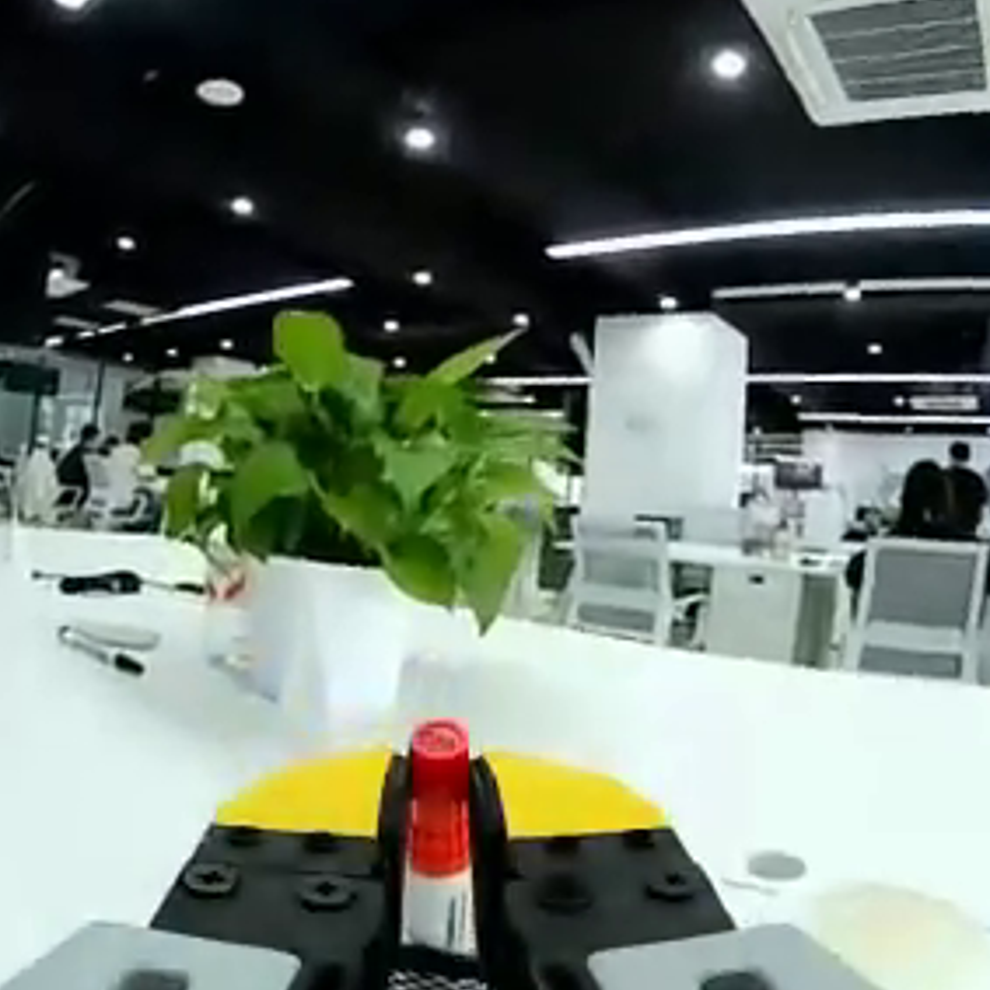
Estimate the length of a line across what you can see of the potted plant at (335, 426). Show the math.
Physical size ≈ 26.4 cm
Opposite edges: (274, 323), (442, 606)
Size in pixels = √((442 − 274)² + (606 − 323)²) = 329 px
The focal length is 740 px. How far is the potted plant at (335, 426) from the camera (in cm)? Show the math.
Distance = focal length × physical size ÷ size in pixels = 740 × 26.4 ÷ 329 = 59.4 cm
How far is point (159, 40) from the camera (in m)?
2.909
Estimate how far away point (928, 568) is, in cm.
202.2
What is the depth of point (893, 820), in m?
0.361
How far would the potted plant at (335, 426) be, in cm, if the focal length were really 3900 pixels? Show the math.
Distance = focal length × physical size ÷ size in pixels = 3900 × 26.4 ÷ 329 = 312.9 cm
